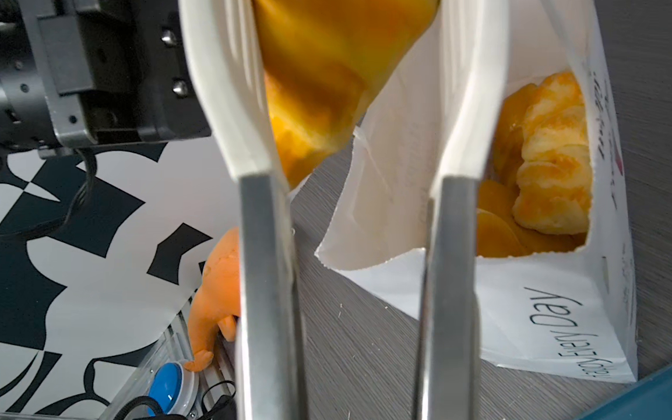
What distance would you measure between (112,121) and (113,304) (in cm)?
56.5

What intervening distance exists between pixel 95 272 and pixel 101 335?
11.6 centimetres

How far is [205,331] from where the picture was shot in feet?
1.957

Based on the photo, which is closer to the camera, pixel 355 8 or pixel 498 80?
pixel 498 80

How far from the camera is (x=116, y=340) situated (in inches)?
26.99

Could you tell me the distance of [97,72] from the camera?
167 mm

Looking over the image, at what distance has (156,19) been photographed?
18.3cm

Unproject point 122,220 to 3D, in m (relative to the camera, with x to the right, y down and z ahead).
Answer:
(-0.314, 0.015, 0.608)

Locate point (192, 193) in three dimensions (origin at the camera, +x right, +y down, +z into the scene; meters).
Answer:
(-0.226, -0.025, 0.644)

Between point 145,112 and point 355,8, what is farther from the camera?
point 145,112

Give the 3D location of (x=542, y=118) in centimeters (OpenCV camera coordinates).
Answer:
(14.2, -5.8, 25.9)

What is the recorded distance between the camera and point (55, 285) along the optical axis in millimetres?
597

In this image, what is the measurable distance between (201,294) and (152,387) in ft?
0.523

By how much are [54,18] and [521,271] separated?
19.9cm

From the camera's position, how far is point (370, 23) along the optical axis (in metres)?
0.101

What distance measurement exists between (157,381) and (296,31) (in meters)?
0.634

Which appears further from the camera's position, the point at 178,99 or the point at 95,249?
the point at 95,249

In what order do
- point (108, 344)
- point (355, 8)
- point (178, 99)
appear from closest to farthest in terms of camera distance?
point (355, 8)
point (178, 99)
point (108, 344)

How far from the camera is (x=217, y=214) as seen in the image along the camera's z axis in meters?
0.682

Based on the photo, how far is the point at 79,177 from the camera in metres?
0.554

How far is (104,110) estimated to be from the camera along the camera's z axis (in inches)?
7.03

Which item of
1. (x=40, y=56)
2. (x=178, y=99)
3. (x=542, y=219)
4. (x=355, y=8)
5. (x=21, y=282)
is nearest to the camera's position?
(x=355, y=8)

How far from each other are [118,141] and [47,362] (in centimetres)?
62.0
